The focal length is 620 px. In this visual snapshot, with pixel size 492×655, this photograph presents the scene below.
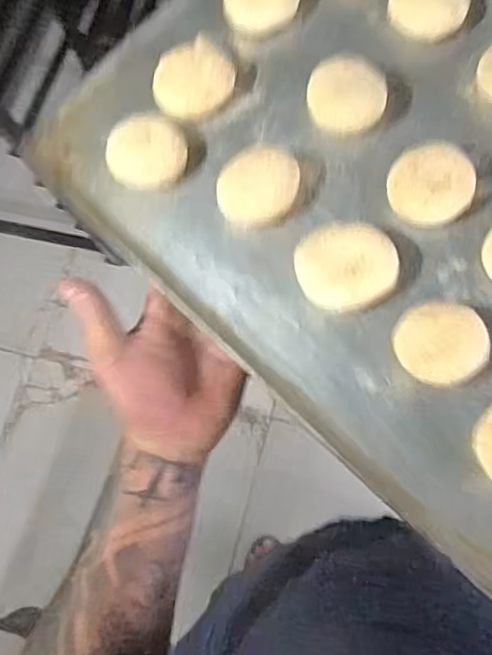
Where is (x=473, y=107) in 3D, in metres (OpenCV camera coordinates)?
(0.152, -0.148, 0.401)

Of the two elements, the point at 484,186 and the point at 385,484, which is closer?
the point at 385,484

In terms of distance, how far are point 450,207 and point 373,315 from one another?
0.083m

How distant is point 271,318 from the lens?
1.304 ft

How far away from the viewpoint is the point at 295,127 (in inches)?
16.77

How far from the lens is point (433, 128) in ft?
1.324

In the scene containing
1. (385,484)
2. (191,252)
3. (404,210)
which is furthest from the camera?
(191,252)

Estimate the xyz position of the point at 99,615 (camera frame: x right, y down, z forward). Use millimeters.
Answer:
(-92, 183, 403)

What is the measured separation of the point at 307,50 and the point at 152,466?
1.034 ft

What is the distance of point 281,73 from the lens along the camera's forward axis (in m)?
0.444

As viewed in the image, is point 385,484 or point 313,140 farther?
point 313,140

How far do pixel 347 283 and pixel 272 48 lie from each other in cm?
19.7

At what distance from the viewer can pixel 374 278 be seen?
0.376 m

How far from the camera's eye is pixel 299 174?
0.408 meters

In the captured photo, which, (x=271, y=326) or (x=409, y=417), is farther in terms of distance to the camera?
(x=271, y=326)

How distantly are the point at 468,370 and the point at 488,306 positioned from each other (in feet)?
0.154

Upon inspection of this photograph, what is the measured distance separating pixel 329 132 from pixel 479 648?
0.337 m

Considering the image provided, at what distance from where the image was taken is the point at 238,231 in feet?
1.366

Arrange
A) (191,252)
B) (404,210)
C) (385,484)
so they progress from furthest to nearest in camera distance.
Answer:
(191,252) → (404,210) → (385,484)

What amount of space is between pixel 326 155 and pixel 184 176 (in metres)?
0.099

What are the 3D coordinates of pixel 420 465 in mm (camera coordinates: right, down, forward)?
(99, 78, 344)

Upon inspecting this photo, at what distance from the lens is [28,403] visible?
160.8cm

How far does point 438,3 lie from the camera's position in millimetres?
417
